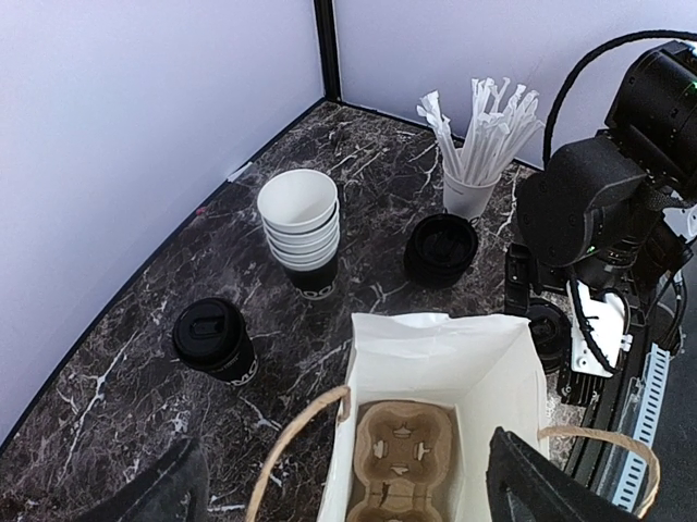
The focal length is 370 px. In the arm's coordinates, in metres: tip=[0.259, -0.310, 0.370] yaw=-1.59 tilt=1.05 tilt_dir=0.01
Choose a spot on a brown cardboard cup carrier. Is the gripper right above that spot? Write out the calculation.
Brown cardboard cup carrier: pixel (420, 457)
Where the gripper would land: (363, 489)
Error right in the image: about 0.064 m
Error up in the image: about 0.033 m
Image right, in the arm's axes = (cos(yaw), sin(yaw)) = (cos(-1.59), sin(-1.59)) = (-0.019, -1.000)
Image up, in the arm's axes = (-sin(yaw), cos(yaw)) = (1.000, -0.019)
Move = error right * image right + error up * image up = 0.064 * (-0.019, -1.000) + 0.033 * (1.000, -0.019) = (0.032, -0.065) m
Target = tip + move = (0.259, -0.310) + (0.032, -0.065) = (0.291, -0.375) m
Distance to move = sqrt(0.032^2 + (-0.065)^2) = 0.072 m
Lined up (within 0.02 m)? 0.072 >= 0.02, so no
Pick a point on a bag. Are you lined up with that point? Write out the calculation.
Bag: pixel (436, 359)
Where the gripper would land: (363, 489)
Error right in the image: about 0.058 m
Error up in the image: about 0.087 m
Image right, in the arm's axes = (cos(yaw), sin(yaw)) = (cos(-1.59), sin(-1.59)) = (-0.019, -1.000)
Image up, in the arm's axes = (-sin(yaw), cos(yaw)) = (1.000, -0.019)
Move = error right * image right + error up * image up = 0.058 * (-0.019, -1.000) + 0.087 * (1.000, -0.019) = (0.086, -0.060) m
Target = tip + move = (0.259, -0.310) + (0.086, -0.060) = (0.345, -0.370) m
Distance to move = sqrt(0.086^2 + (-0.060)^2) = 0.105 m
Lined up (within 0.02 m)? 0.105 >= 0.02, so no
